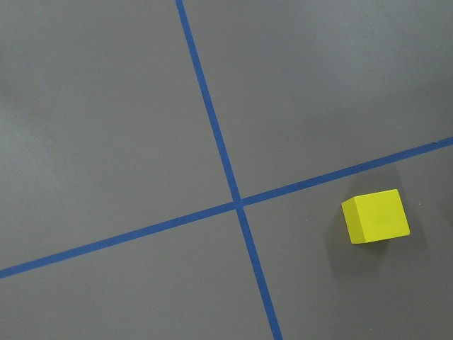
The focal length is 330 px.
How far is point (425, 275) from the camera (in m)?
0.39
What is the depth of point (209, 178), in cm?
42.4
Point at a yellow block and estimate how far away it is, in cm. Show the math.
Position in the image: (375, 216)
Opposite edges: (346, 222), (404, 211)
Size in pixels = sqrt((404 - 346)^2 + (222 - 211)^2) = 59 px
Physical size: about 6.4 cm
Depth = focal length * physical size / size in pixels = 330 * 6.4 / 59 = 35.8 cm
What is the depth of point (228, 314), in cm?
38.8
